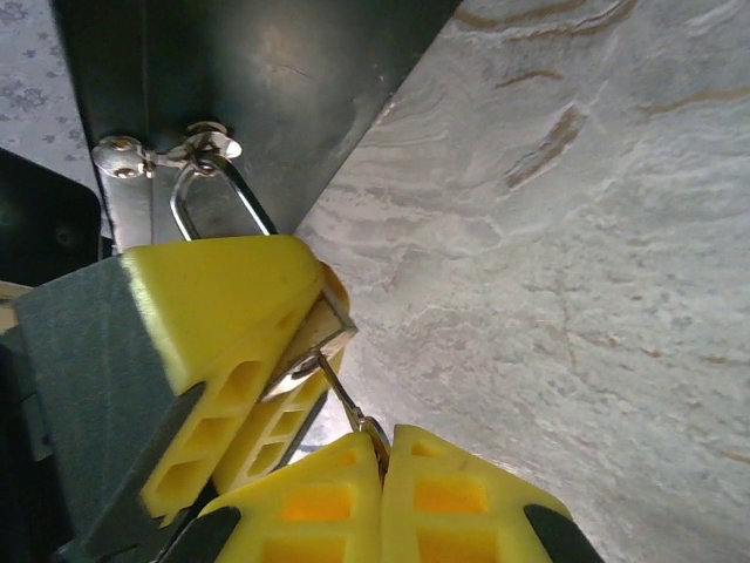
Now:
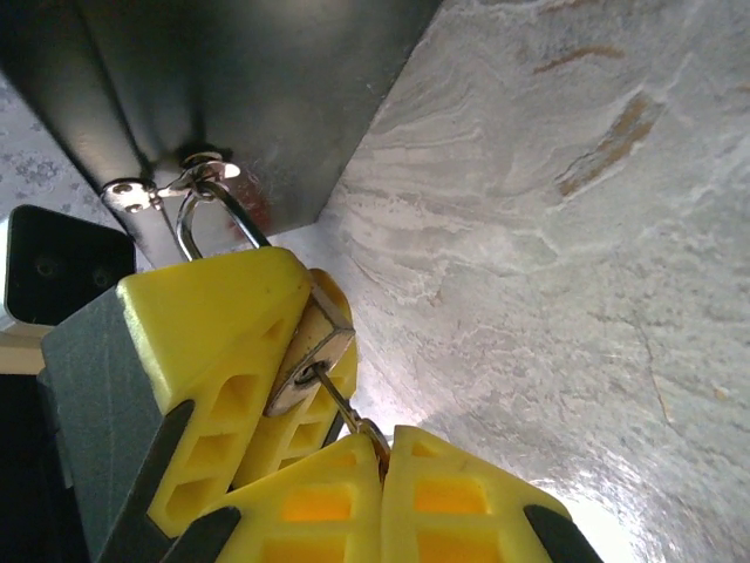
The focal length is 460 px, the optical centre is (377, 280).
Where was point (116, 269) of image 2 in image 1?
[82, 227]
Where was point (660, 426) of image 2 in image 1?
[569, 376]
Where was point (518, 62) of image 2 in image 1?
[483, 78]
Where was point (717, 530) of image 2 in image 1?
[605, 459]
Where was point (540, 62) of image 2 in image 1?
[501, 79]
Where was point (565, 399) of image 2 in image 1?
[497, 365]
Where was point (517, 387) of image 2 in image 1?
[456, 360]
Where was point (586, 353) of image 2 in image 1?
[517, 321]
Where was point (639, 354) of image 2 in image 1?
[558, 317]
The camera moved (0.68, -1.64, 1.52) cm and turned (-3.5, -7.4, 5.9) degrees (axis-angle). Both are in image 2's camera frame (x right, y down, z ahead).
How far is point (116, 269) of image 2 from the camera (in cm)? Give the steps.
Same point in image 1: (82, 227)
Lens distortion: small
With the camera's turn undone = (82, 227) rotated by (3.5, 7.4, -5.9) degrees = (153, 229)
Parallax in y = 229 − 269 = -40 px
Pixels from centre = 229 − 280 = -51 px
Depth = (focal length × move down − pixels from centre × move ahead) / parallax = (460 × (-1.64) − (-51) × 1.52) / (-40) = (-754.4 − (-77.52)) / (-40) = -676.88 / (-40) = 16.9 cm
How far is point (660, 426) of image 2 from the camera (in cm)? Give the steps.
Same point in image 1: (569, 376)
Lens distortion: small
With the camera's turn undone = (569, 376) rotated by (3.5, 7.4, -5.9) degrees = (649, 328)
Parallax in y = 328 − 426 = -98 px
Pixels from centre = 328 − 280 = 48 px
Depth = (focal length × move down − pixels from centre × move ahead) / parallax = (460 × (-1.64) − 48 × 1.52) / (-98) = (-754.4 − 72.96) / (-98) = -827.36 / (-98) = 8.4 cm
